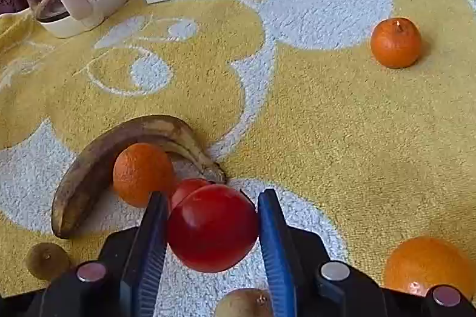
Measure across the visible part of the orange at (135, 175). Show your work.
Real span ~ 3.9 cm
Edges: (114, 186), (170, 160)
Span in the image = sqrt((170 - 114)**2 + (186 - 160)**2) = 62 px
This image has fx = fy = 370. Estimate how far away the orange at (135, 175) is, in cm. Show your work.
Depth = focal length * real span / span in the image = 370 * 3.9 / 62 = 23.3 cm
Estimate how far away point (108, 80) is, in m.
0.360
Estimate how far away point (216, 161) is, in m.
0.247
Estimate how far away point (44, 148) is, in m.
0.316
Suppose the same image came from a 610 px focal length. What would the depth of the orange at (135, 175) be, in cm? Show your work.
Depth = focal length * real span / span in the image = 610 * 3.9 / 62 = 38.4 cm
